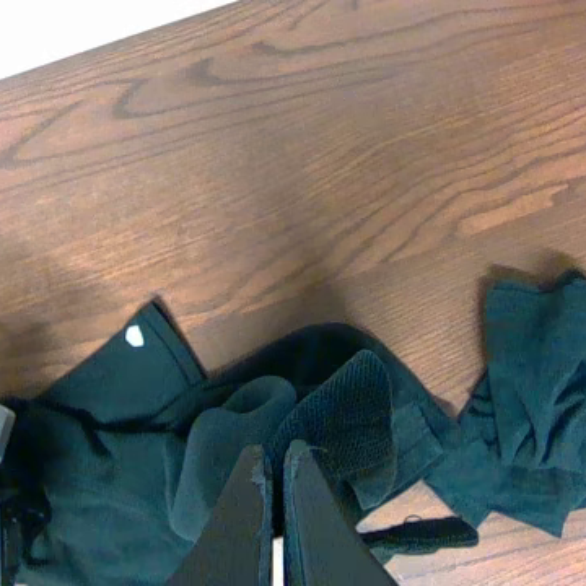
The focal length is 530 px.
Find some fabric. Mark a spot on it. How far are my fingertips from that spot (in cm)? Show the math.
Where the fingertips would meet: pixel (272, 484), depth ~ 9.5 cm
Fabric: pixel (573, 446), depth ~ 39.2 cm
Forward = object depth - fingertip depth = 39.2 - 9.5 = 29.7 cm
Right of the fingertips ~ 22.5 cm
Down from the fingertips ~ 8.2 cm
Straight-line distance = sqrt(forward**2 + right**2 + down**2) = sqrt(29.7**2 + 22.5**2 + 8.2**2) = 38.2 cm
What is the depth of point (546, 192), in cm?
51.1
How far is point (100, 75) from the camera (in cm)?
58.2
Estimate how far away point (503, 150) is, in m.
0.53
